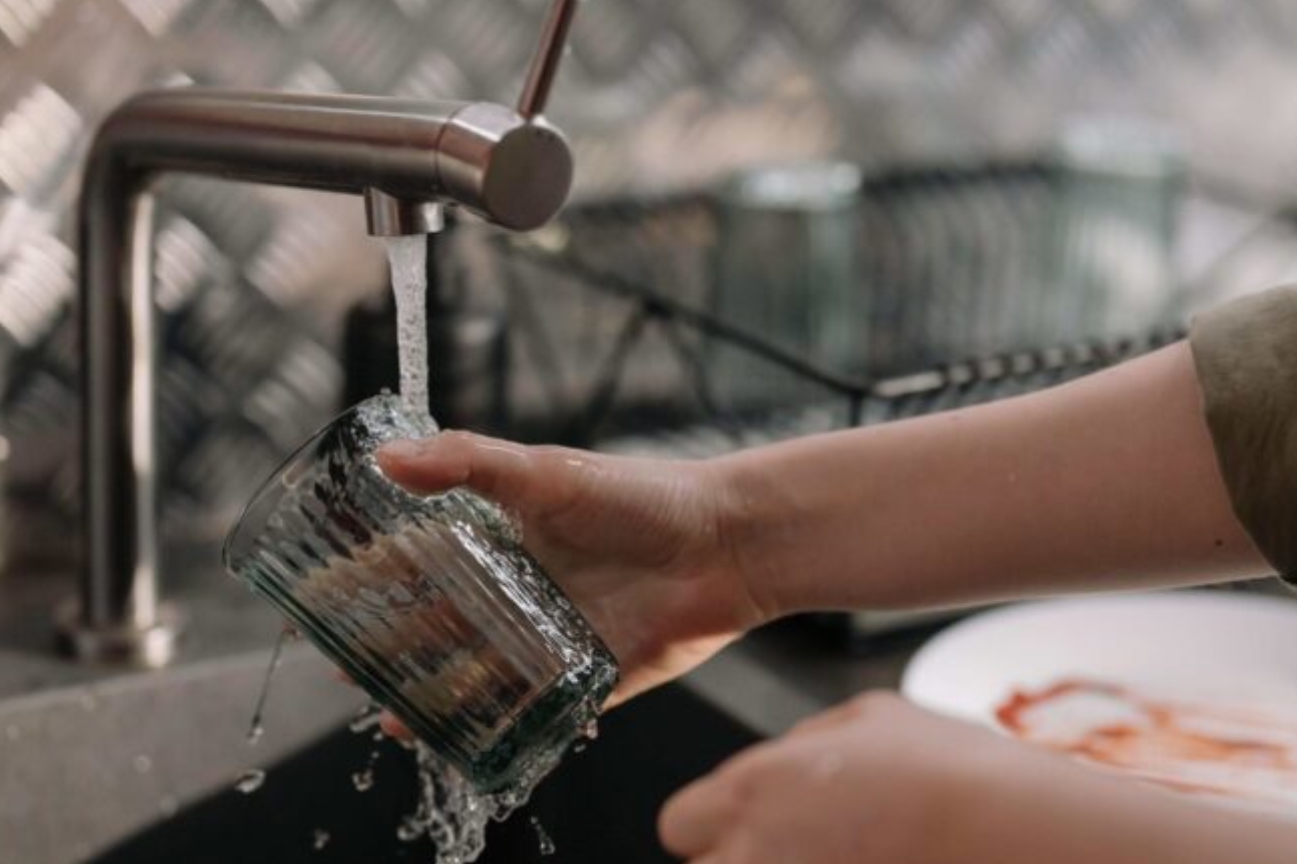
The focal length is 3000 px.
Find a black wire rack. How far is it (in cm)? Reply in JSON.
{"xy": [911, 343], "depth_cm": 129.5}
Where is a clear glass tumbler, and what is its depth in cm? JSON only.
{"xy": [425, 602], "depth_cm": 78.7}
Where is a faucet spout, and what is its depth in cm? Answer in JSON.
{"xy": [269, 153], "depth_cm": 87.5}
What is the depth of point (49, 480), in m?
1.081
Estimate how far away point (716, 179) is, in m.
1.229
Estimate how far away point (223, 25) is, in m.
1.079
